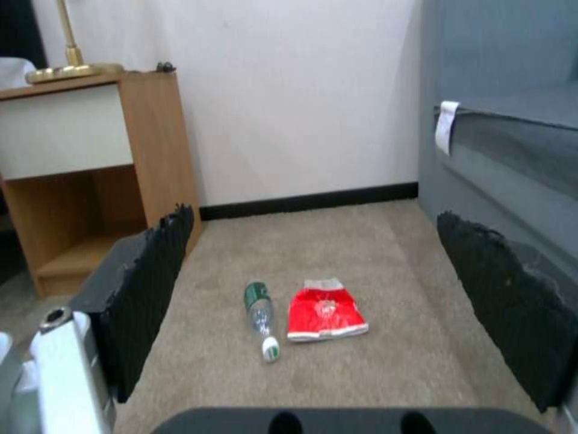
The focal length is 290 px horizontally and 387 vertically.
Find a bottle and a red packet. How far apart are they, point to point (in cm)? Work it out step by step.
Bottle: at (257, 300), depth: about 63.1 cm
Red packet: at (324, 312), depth: about 62.6 cm
Difference in the image plane: about 14.3 cm
Depth difference = 63.1 - 62.6 = 0.5 cm
Straight-line distance = sqrt(difference in the image plane^2 + depth difference^2) = sqrt(14.3^2 + 0.5^2) = 14.3 cm
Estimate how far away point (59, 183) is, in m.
0.933
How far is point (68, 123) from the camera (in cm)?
71.7
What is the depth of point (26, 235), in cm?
82.1
